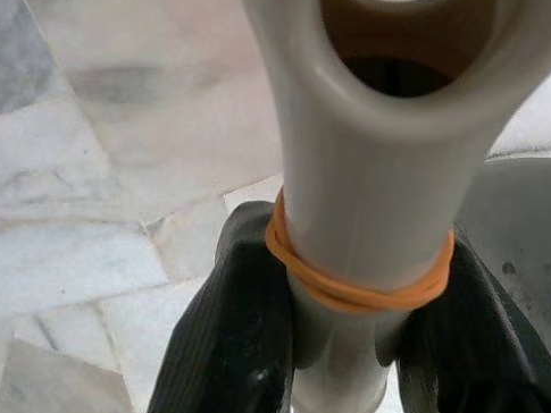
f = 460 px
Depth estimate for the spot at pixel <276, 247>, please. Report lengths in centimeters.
About 6 centimeters
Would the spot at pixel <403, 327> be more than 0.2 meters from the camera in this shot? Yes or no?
No
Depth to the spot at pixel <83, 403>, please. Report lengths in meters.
About 0.80 meters
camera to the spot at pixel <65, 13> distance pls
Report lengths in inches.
About 28 inches
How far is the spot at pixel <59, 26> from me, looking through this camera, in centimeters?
About 71 centimeters
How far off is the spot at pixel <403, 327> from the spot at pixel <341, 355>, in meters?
About 0.01 meters
